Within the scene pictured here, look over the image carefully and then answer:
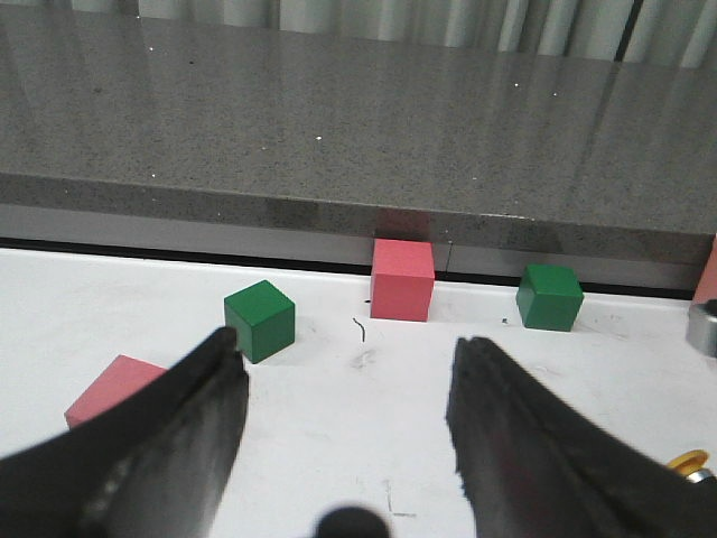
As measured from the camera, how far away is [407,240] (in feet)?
1.945

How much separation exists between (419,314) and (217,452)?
1.547 feet

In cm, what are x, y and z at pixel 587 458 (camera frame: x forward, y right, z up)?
(7.3, 3.0, -2.8)

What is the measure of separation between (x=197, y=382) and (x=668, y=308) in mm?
641

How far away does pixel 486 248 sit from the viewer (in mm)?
599

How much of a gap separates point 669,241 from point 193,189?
1.639 ft

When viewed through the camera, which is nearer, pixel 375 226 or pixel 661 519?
pixel 661 519

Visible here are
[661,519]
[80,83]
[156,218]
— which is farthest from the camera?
[80,83]

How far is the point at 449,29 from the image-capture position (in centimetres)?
108.3

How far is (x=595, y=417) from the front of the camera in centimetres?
48.3

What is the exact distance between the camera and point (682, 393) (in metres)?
0.514

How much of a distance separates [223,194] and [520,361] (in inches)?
13.45

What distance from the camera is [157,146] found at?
640 mm

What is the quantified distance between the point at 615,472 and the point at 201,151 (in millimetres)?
622

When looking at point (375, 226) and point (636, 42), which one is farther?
point (636, 42)

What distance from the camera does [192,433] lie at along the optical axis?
0.283 feet

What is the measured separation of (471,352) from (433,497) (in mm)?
346

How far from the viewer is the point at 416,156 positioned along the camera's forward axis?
672 millimetres

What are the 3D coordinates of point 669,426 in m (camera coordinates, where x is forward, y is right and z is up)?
(0.481, 0.269, -0.158)

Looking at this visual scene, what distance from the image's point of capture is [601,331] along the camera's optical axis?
22.72 inches

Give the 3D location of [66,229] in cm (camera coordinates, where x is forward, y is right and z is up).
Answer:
(60.9, -32.2, 1.6)

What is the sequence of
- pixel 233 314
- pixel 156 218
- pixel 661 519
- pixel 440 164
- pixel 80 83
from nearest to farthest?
pixel 661 519 → pixel 233 314 → pixel 156 218 → pixel 440 164 → pixel 80 83
